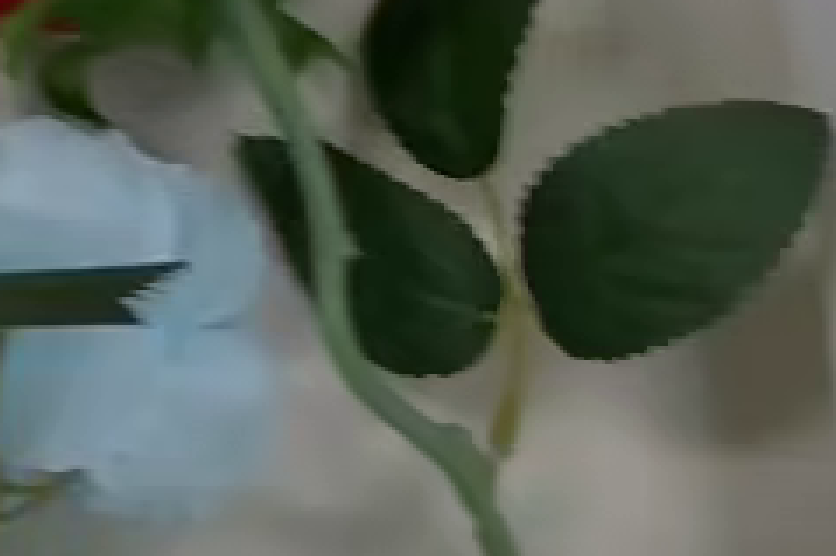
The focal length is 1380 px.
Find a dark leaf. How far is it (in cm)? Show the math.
Location: (641, 236)
Edges: (526, 278), (824, 166)
Size in pixels = sqrt((824 - 526)^2 + (278 - 166)^2) = 318 px
Real size: about 4.7 cm
Depth = focal length * real size / size in pixels = 1380 * 4.7 / 318 = 20.4 cm
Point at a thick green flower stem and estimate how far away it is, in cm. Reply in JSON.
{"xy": [473, 477], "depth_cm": 23.1}
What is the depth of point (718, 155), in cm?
19.9
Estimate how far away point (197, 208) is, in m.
0.221
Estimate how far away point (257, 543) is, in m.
0.229
